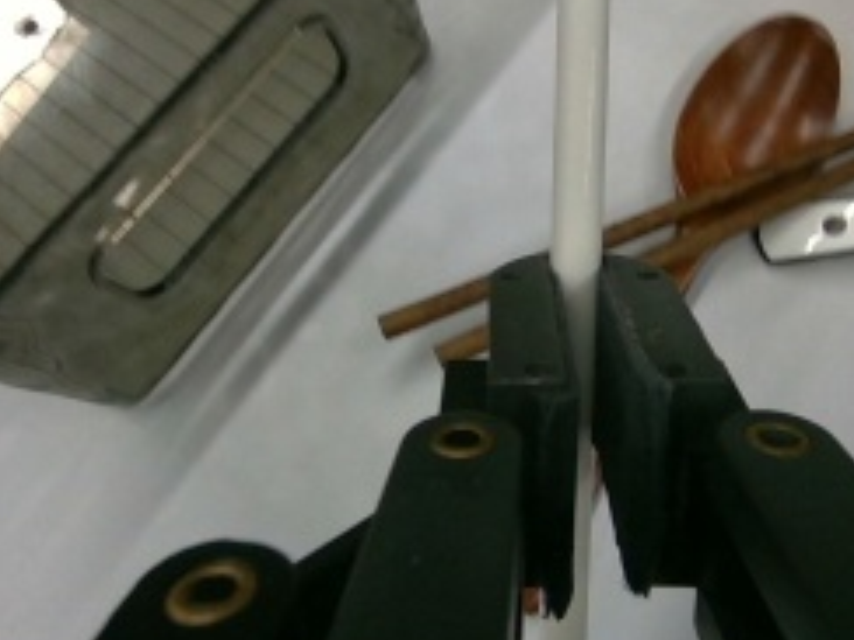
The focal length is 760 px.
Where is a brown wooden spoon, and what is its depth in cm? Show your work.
Location: (764, 92)
Edges: (676, 128), (838, 63)
Apparent span = sqrt((838 - 676)^2 + (128 - 63)^2) = 175 px
Actual span ≈ 5.0 cm
Depth = focal length * actual span / apparent span = 760 * 5.0 / 175 = 21.7 cm
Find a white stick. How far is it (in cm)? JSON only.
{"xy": [579, 169], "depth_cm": 8.2}
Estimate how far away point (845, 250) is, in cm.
20.9
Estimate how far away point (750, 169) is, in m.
0.21
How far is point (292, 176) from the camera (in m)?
0.22
